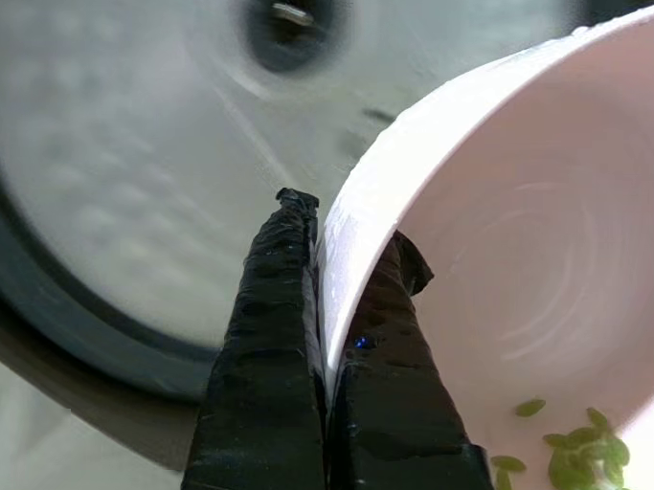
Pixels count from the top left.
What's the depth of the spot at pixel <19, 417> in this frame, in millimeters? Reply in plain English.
The spot at pixel <19, 417> appears at a camera distance of 379 millimeters.
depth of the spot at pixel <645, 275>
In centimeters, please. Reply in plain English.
The camera sees the spot at pixel <645, 275> at a depth of 18.8 centimeters.
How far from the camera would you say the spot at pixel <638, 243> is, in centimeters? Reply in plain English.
The camera is separated from the spot at pixel <638, 243> by 18.4 centimeters.
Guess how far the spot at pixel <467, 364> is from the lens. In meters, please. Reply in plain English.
The camera sees the spot at pixel <467, 364> at a depth of 0.188 meters.
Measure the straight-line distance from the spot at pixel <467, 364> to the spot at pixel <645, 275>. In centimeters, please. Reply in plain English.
Between the spot at pixel <467, 364> and the spot at pixel <645, 275>, the distance is 5.6 centimeters.
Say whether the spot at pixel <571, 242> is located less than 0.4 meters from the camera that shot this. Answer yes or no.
yes
